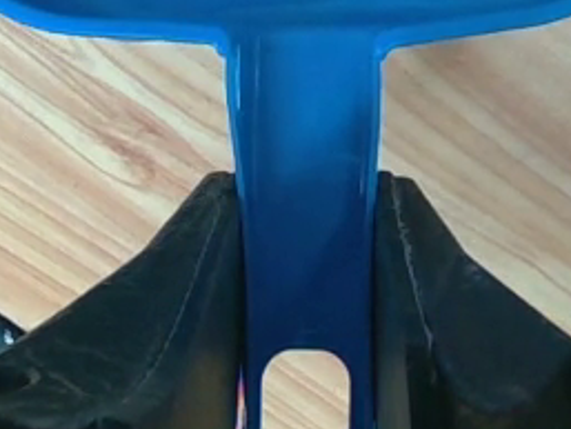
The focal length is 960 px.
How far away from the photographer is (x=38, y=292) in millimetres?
250

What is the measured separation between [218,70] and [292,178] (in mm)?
93

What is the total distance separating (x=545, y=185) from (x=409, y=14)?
9.3cm

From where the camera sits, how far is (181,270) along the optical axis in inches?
4.17

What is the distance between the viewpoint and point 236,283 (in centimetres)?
12.8

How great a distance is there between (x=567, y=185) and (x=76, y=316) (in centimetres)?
15.2

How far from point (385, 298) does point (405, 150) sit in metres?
0.108

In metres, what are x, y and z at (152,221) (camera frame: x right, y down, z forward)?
(-0.033, 0.001, 0.238)

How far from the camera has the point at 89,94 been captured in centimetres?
22.7

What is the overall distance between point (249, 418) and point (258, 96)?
4.5 cm

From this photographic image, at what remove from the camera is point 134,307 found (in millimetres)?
95

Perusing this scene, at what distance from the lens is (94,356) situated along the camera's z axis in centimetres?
8.3

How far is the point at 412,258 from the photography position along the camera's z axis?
108 millimetres

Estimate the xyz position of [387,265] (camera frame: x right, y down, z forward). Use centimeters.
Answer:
(1.2, 0.6, 11.5)

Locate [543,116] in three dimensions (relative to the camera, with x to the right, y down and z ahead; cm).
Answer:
(5.8, -2.2, 21.4)

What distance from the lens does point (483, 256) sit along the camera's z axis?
0.751 ft

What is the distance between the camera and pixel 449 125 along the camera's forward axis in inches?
8.57
